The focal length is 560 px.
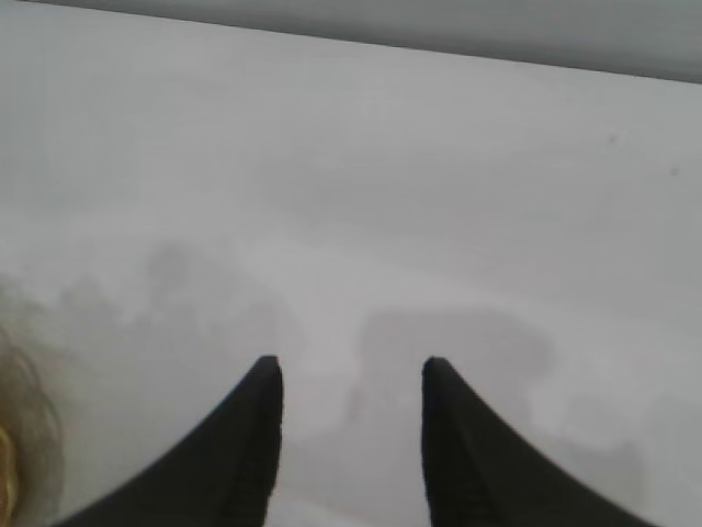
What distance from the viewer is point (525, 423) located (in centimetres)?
23.0

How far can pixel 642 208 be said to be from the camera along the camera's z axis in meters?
0.25

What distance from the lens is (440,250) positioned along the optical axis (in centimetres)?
25.4

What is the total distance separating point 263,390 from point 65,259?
0.764 feet

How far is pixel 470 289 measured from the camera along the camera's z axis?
9.74 inches

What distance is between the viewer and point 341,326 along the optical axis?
255mm

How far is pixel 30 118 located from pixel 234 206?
0.507 ft

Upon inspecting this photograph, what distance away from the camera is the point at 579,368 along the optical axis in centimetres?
23.1

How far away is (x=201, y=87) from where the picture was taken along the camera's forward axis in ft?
1.03

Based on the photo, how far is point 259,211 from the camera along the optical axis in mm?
279

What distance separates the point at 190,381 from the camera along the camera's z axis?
0.863 ft

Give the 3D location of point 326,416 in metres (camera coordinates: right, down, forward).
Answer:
(-0.012, 0.072, 0.247)

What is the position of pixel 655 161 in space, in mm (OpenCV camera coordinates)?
(133, -40, 252)

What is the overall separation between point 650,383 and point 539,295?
0.05 meters

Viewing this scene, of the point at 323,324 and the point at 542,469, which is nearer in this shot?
the point at 542,469

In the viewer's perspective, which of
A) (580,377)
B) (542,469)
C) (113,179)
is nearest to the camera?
(542,469)

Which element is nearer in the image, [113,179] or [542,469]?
[542,469]

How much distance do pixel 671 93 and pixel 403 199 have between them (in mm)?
131

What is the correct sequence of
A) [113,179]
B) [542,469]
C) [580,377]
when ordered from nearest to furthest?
[542,469]
[580,377]
[113,179]

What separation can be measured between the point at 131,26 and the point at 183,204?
0.14 metres

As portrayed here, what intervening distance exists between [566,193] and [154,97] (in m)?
0.23

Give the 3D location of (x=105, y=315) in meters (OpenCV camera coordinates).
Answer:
(-0.123, 0.032, 0.279)

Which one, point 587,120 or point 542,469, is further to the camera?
point 587,120
